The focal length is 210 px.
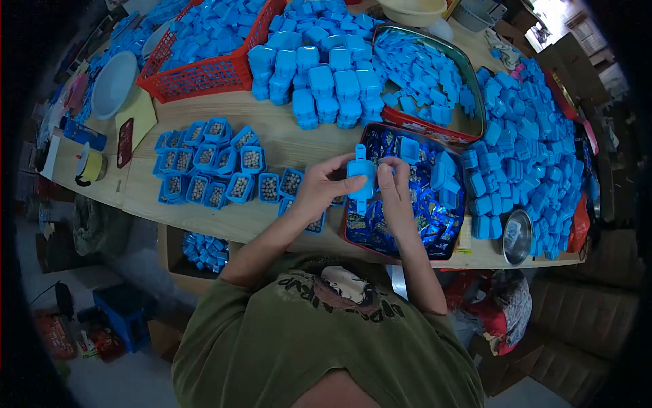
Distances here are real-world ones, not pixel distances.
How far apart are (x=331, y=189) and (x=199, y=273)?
1104 millimetres

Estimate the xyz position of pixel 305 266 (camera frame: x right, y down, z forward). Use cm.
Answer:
(-5.4, 11.1, 39.1)

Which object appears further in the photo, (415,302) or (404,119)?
(404,119)

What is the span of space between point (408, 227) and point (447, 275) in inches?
40.91

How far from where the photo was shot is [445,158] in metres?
0.409

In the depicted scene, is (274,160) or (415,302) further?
(274,160)

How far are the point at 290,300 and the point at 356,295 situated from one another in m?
0.104

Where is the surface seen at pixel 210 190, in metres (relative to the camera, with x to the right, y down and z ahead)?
(-0.263, -0.042, 0.389)

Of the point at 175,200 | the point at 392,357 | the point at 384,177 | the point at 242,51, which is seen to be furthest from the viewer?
the point at 175,200

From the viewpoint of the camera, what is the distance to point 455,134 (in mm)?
418

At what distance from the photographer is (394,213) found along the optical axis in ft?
0.932

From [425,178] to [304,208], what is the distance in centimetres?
28.4

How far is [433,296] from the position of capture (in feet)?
1.050

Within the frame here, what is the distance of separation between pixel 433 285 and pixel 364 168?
233 millimetres

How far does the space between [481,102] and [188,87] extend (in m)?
0.816

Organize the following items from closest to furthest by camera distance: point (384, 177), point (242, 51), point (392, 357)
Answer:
1. point (392, 357)
2. point (384, 177)
3. point (242, 51)

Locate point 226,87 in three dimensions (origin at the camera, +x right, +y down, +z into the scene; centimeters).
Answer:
(-28.3, -32.1, 42.8)

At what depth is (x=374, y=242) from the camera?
420 mm

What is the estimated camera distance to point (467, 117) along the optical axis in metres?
0.472

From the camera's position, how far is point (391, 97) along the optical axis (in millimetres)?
454

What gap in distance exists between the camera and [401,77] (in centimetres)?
44.2

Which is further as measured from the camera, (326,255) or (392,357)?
(326,255)

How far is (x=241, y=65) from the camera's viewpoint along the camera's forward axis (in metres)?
0.349
